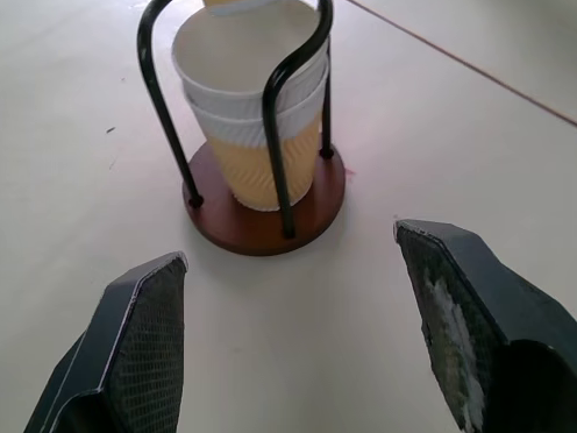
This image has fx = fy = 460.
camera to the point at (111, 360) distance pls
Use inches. roughly 2.5 in
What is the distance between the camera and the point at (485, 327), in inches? roughly 2.6 in
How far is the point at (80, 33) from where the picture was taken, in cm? roughly 39.5 cm
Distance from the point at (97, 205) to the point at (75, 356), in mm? roughly 243 mm
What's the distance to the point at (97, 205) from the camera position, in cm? roughly 28.7 cm
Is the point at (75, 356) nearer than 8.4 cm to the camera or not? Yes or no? yes
